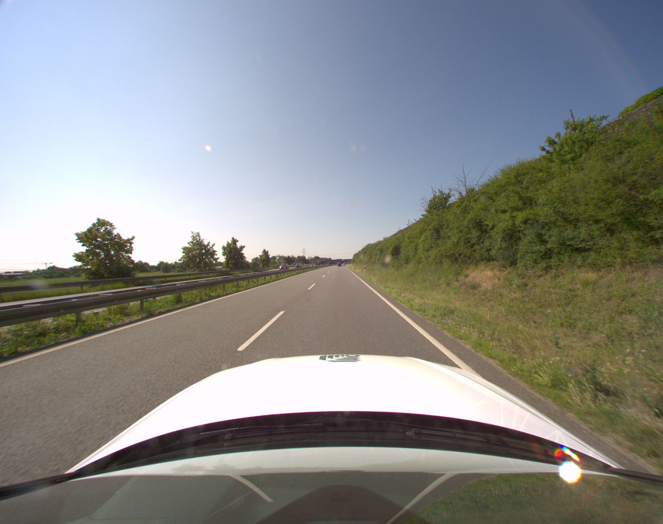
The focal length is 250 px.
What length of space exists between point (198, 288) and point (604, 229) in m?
14.5

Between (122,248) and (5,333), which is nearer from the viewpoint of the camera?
(5,333)

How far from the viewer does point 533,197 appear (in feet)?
32.7

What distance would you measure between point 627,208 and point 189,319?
12.3 meters

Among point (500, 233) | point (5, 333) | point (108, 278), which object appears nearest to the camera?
point (5, 333)

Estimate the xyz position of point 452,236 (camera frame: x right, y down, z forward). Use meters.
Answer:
(7.62, -1.57, 16.25)

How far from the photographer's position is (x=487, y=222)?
11544 millimetres

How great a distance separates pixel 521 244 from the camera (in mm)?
9024

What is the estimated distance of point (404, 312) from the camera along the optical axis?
7.36 m

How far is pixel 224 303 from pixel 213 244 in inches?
1358

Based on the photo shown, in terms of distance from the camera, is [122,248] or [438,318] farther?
[122,248]

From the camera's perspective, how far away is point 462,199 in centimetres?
1909

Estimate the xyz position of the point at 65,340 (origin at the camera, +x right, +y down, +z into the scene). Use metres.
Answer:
(-5.81, 1.69, 5.32)

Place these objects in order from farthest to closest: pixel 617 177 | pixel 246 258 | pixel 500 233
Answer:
pixel 246 258, pixel 500 233, pixel 617 177

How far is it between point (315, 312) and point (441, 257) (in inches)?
376

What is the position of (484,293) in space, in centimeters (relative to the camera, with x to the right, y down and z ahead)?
(565, 126, 947)

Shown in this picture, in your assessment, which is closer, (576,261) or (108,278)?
(576,261)

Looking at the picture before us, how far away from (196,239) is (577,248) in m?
42.7

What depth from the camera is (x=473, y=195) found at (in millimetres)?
12441

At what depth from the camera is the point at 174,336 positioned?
17.6 feet

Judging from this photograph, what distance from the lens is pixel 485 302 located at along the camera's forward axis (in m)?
8.55

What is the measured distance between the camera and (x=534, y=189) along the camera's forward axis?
11.2 metres

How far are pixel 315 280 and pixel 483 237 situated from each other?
12664 millimetres
